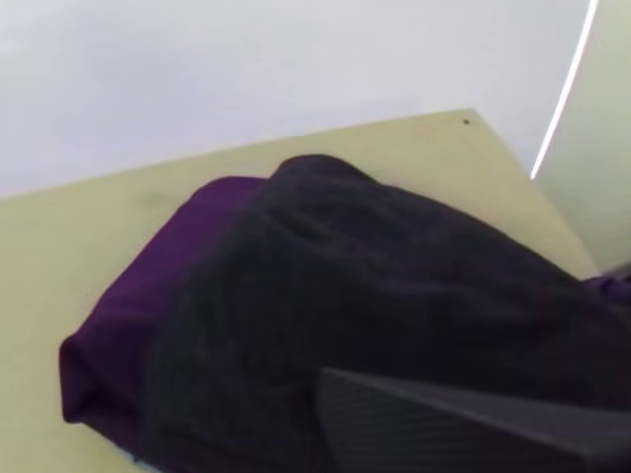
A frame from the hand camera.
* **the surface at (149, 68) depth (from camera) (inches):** 18.9
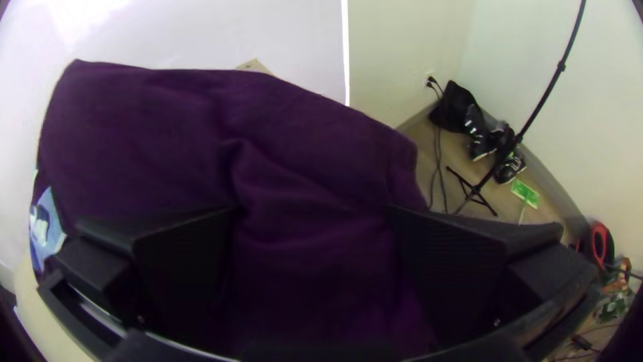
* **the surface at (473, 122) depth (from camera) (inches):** 47.6
